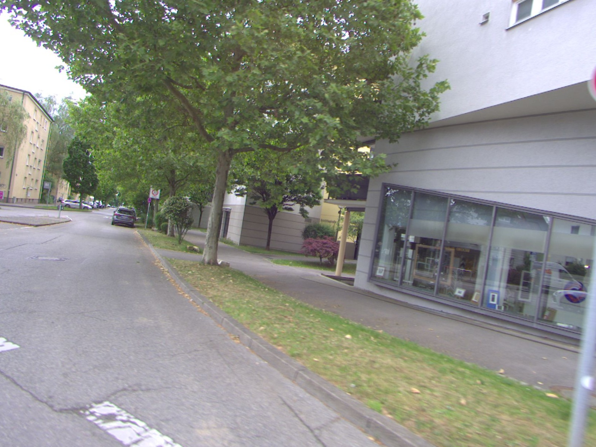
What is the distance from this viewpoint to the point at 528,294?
11255 mm

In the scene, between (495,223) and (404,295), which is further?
(404,295)

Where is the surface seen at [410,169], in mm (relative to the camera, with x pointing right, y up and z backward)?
(3714, 1698, -12077)

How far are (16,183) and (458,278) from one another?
51.6 meters

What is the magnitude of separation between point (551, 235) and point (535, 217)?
72cm

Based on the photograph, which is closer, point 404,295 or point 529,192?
point 529,192

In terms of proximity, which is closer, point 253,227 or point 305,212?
point 305,212

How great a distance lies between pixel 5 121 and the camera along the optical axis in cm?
4377

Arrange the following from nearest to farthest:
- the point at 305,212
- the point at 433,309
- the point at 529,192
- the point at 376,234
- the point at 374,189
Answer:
the point at 529,192, the point at 433,309, the point at 376,234, the point at 374,189, the point at 305,212

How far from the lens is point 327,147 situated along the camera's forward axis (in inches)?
273

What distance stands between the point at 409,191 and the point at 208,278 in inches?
261

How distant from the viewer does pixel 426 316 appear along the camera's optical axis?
9.22 m

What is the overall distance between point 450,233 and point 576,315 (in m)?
4.25

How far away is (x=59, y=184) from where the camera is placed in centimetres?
7505

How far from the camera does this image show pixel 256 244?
28906mm

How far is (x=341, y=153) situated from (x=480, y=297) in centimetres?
522

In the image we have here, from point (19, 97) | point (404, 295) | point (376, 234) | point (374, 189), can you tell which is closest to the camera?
point (404, 295)

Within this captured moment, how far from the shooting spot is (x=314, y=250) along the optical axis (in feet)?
67.7

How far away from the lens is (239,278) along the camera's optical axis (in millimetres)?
9742

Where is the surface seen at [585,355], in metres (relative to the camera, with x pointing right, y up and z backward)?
(5.80, -2.55, -7.24)

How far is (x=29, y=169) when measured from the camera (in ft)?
169

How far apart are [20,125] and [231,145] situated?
42.3 metres

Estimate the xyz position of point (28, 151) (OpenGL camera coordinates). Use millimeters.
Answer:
(-34806, 8987, -48336)
